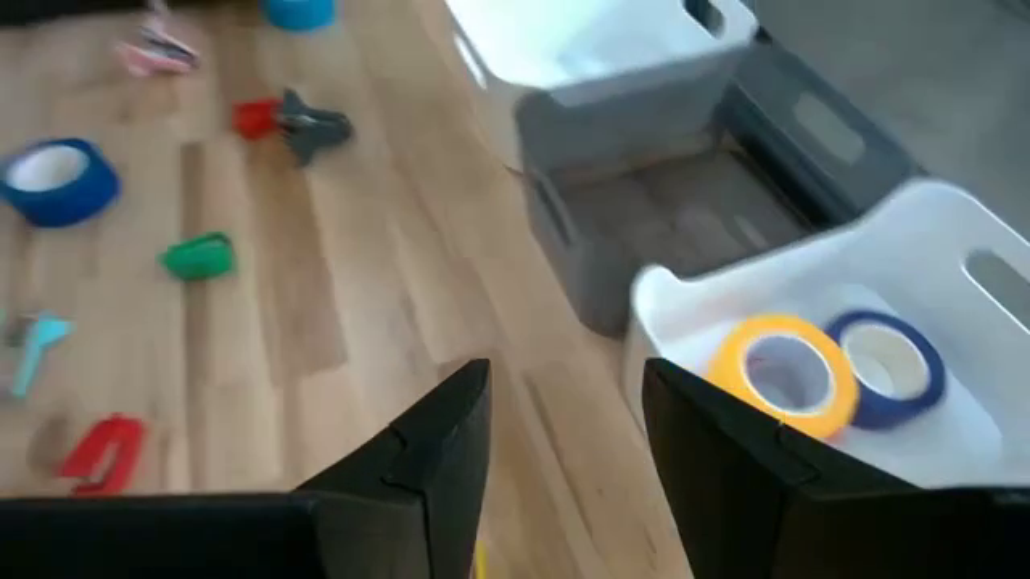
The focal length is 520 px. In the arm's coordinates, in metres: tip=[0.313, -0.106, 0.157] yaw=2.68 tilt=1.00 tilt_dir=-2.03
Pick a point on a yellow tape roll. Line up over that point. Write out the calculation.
Yellow tape roll: at (781, 367)
Where the gripper would land: (549, 546)
Gap right in the image ≈ 0.109 m
Gap up in the image ≈ 0.068 m
Image right, in the arm's axes = (cos(yaw), sin(yaw)) = (cos(2.68), sin(2.68)) = (-0.895, 0.445)
Image up, in the arm's axes = (-sin(yaw), cos(yaw)) = (-0.445, -0.895)
Move = gap right · image right + gap up · image up = 0.109 · (-0.895, 0.445) + 0.068 · (-0.445, -0.895) = (-0.128, -0.012) m
Goal = tip + move = (0.313, -0.106) + (-0.128, -0.012) = (0.185, -0.118) m
Length of the move = √((-0.128)² + (-0.012)²) = 0.129 m
Lined up before the move (within 0.02 m)? 0.129 ≥ 0.02, so no
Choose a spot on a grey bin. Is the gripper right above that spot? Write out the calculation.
Grey bin: at (652, 193)
Where the gripper would land: (549, 546)
Gap right in the image ≈ 0.078 m
Gap up in the image ≈ 0.225 m
Image right, in the arm's axes = (cos(yaw), sin(yaw)) = (cos(2.68), sin(2.68)) = (-0.895, 0.445)
Image up, in the arm's axes = (-sin(yaw), cos(yaw)) = (-0.445, -0.895)
Move = gap right · image right + gap up · image up = 0.078 · (-0.895, 0.445) + 0.225 · (-0.445, -0.895) = (-0.170, -0.167) m
Goal = tip + move = (0.313, -0.106) + (-0.170, -0.167) = (0.143, -0.273) m
Length of the move = √((-0.170)² + (-0.167)²) = 0.238 m
Lined up (within 0.02 m)? 0.238 ≥ 0.02, so no
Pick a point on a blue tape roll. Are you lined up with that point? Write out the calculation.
Blue tape roll: at (61, 185)
Where the gripper would land: (549, 546)
Gap right in the image ≈ -0.310 m
Gap up in the image ≈ 0.201 m
Image right, in the arm's axes = (cos(yaw), sin(yaw)) = (cos(2.68), sin(2.68)) = (-0.895, 0.445)
Image up, in the arm's axes = (-sin(yaw), cos(yaw)) = (-0.445, -0.895)
Move = gap right · image right + gap up · image up = -0.310 · (-0.895, 0.445) + 0.201 · (-0.445, -0.895) = (0.188, -0.318) m
Goal = tip + move = (0.313, -0.106) + (0.188, -0.318) = (0.501, -0.424) m
Length of the move = √(0.188² + (-0.318)²) = 0.369 m
Lined up (within 0.02 m)? 0.369 ≥ 0.02, so no
